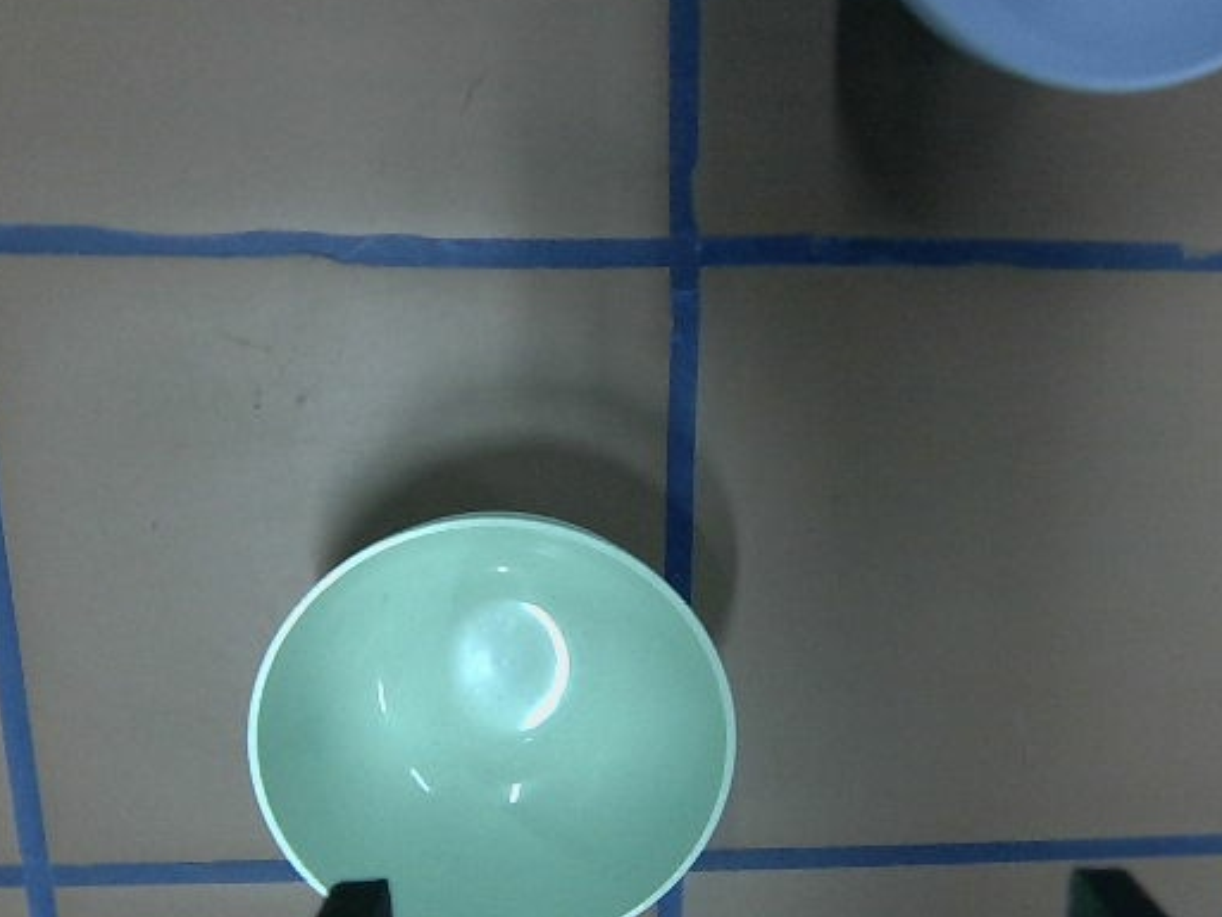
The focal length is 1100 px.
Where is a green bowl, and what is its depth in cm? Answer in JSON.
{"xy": [491, 739], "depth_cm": 38.3}
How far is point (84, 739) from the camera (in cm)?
37.7
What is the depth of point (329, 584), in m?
0.322
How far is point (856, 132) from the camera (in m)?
0.350
